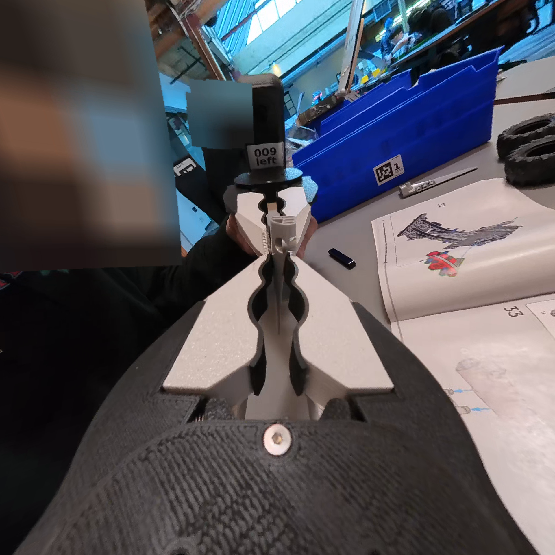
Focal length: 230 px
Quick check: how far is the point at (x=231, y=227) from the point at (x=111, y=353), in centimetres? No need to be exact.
about 21 cm

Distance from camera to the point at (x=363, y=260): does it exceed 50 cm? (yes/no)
no

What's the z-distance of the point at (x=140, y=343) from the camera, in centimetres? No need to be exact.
about 31 cm

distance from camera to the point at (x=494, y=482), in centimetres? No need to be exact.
about 10 cm

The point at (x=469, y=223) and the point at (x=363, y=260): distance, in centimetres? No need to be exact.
about 10 cm

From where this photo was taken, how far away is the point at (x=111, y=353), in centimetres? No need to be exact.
about 28 cm

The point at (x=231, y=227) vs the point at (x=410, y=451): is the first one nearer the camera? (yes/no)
no

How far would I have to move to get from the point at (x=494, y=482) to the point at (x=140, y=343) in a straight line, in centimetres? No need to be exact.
about 35 cm

